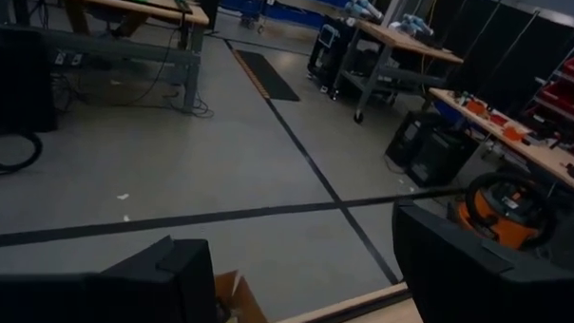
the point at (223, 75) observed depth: 381 centimeters.
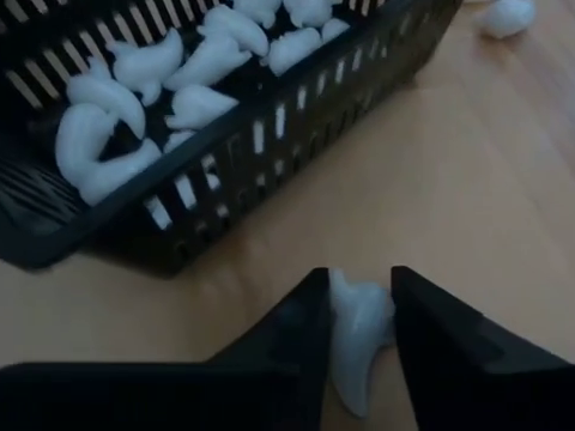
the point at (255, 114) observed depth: 8 centimeters.
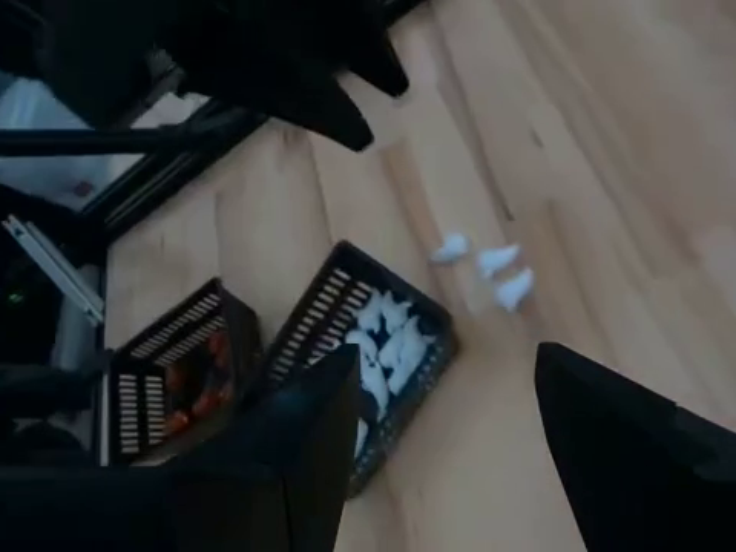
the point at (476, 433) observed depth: 31 centimeters.
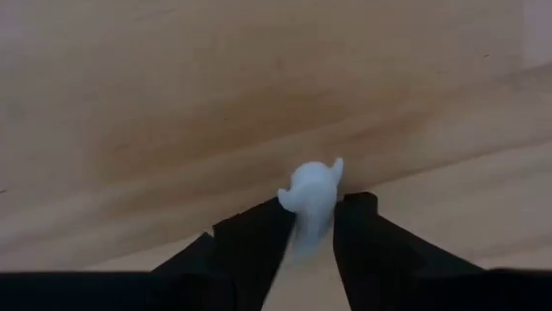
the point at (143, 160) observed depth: 10 centimeters.
